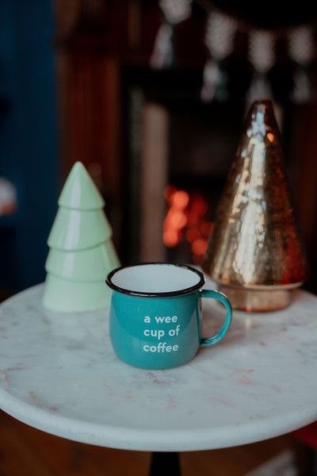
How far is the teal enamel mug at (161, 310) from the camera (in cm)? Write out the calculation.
Edges: (109, 316), (232, 316)
Actual size ≈ 13.8 cm
Apparent size = 232 - 109 = 123 px
Focal length ≈ 430 px
Depth = focal length · actual size / apparent size = 430 · 13.8 / 123 = 48.2 cm
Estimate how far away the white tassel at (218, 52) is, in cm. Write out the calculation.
Edges: (223, 14), (211, 101)
Actual size ≈ 38.7 cm
Apparent size = √((223 - 211)² + (101 - 14)²) = 88 px
Depth = focal length · actual size / apparent size = 430 · 38.7 / 88 = 189.1 cm
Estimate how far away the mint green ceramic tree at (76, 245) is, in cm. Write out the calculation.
Edges: (79, 161), (70, 312)
Actual size ≈ 23.1 cm
Apparent size = √((79 - 70)² + (312 - 161)²) = 151 px
Depth = focal length · actual size / apparent size = 430 · 23.1 / 151 = 65.8 cm
